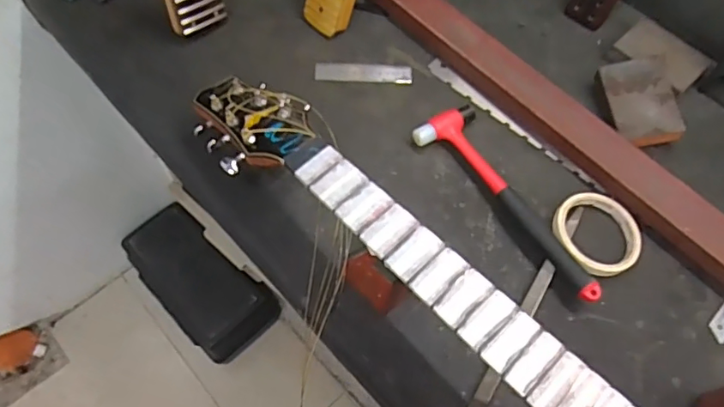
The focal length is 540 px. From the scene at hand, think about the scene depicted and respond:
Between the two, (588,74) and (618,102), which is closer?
(618,102)

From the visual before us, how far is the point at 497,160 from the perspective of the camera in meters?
0.623

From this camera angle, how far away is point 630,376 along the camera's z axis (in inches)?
20.28

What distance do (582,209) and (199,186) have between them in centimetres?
43.1

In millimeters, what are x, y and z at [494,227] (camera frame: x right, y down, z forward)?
(144, 26, 588)

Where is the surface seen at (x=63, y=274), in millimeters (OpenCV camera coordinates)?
(-686, 163, 1248)

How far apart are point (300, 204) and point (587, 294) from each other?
1.008 ft

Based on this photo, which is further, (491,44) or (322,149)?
(491,44)

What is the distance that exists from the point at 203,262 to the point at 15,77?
509 millimetres

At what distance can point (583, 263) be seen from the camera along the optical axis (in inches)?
21.41

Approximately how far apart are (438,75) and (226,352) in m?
0.802

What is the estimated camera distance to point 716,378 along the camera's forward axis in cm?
51.0

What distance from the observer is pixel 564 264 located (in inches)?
21.60

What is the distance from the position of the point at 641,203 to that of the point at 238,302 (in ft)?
2.773

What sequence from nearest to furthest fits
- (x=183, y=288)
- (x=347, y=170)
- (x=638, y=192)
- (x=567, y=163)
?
(x=347, y=170) → (x=638, y=192) → (x=567, y=163) → (x=183, y=288)

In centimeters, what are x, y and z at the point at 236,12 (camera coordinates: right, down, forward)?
(-16.7, -25.4, 72.2)

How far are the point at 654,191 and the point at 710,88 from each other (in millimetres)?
217

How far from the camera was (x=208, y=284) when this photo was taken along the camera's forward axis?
3.831 ft

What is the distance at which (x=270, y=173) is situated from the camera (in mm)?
602

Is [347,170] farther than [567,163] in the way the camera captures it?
No

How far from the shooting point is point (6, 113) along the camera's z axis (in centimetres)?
85.1

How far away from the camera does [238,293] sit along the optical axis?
1.159m

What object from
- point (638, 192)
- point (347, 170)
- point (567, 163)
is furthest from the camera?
point (567, 163)
